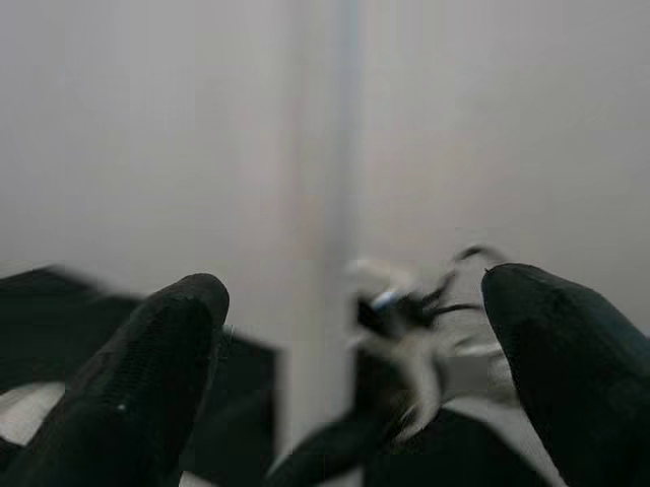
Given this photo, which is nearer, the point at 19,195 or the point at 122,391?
the point at 122,391

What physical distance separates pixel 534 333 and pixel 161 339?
67 mm

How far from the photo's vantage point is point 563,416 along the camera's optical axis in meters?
0.071

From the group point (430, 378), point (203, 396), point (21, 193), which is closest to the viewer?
point (203, 396)

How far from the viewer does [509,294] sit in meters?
0.089

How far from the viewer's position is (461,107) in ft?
1.449

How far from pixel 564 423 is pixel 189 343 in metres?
0.067

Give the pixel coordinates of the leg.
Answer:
[325,305]

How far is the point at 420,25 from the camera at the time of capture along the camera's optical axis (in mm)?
432

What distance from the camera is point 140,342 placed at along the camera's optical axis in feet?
0.222

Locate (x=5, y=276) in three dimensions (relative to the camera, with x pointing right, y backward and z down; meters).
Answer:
(-0.601, -0.760, 0.061)

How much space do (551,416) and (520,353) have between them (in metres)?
0.013

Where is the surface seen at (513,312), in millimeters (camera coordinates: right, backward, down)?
(38, -86, 14)

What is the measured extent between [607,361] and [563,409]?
0.013 meters

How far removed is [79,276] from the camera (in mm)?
758

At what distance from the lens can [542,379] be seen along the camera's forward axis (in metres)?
0.076

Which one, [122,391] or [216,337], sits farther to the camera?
[216,337]

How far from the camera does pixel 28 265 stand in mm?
792
